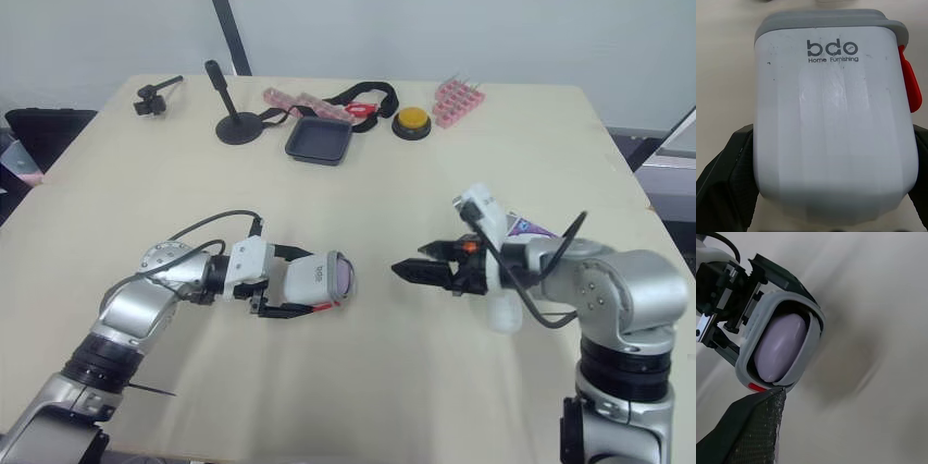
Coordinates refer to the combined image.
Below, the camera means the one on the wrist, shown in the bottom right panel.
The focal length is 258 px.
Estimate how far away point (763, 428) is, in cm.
7.8
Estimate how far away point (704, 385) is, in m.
0.388
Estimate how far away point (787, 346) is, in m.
0.166
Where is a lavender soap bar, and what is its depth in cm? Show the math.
Position in the image: (780, 347)
Opposite edges: (762, 379), (795, 313)
Apparent span = √((795 − 762)² + (379 − 313)²) = 74 px
True span ≈ 4.9 cm
Depth = focal length × true span ÷ apparent span = 258 × 4.9 ÷ 74 = 17.1 cm
